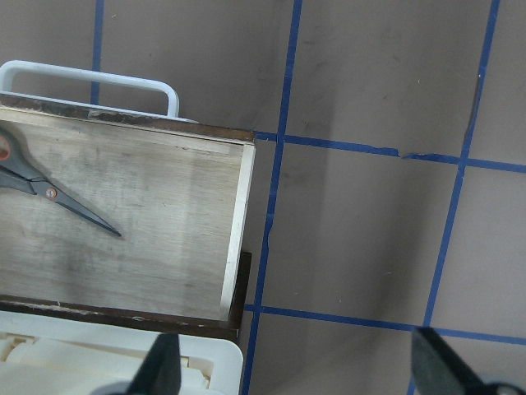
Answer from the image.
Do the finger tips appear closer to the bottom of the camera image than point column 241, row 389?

no

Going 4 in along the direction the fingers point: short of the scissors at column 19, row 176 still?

yes

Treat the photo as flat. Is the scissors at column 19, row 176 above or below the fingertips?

above

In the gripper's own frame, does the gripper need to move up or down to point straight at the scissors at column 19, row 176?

up

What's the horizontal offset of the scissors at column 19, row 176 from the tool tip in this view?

left by 26.3 cm

